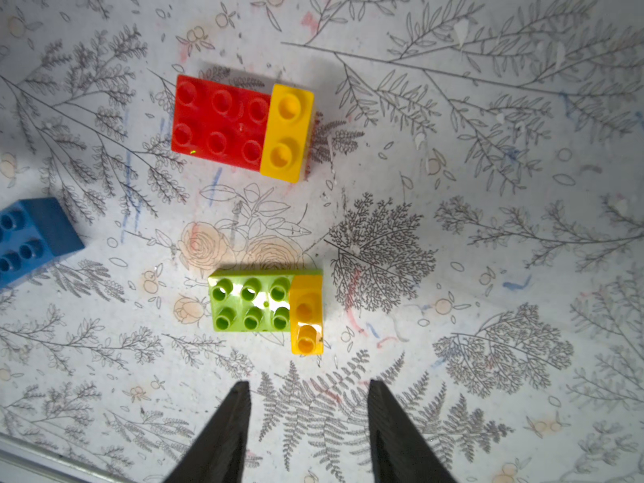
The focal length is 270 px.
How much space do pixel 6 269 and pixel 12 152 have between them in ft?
0.203

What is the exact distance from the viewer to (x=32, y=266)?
13.7 cm

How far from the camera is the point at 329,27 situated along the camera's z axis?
0.128m

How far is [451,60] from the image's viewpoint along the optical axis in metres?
0.131

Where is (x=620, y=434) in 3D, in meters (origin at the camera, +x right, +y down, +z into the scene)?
(0.178, 0.107, 0.171)

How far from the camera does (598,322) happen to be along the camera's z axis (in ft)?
0.512

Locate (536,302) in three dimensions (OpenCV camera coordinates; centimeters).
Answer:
(11.7, 3.1, 15.5)

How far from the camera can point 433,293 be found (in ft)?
0.508

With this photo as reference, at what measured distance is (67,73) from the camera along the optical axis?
0.134 metres

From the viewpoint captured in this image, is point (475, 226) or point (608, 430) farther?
point (608, 430)

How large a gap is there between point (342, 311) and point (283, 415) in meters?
0.078

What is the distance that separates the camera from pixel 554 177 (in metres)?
0.141

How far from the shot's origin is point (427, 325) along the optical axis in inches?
6.26

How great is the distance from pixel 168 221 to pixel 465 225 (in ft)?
0.533

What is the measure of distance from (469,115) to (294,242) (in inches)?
4.16

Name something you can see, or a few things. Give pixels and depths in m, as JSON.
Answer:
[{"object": "yellow brick", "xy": [306, 317], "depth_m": 0.127}, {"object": "green brick", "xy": [250, 305], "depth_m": 0.149}, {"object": "red brick", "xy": [219, 121], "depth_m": 0.121}]

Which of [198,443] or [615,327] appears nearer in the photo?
[198,443]

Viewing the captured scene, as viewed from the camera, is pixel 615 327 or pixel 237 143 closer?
pixel 237 143
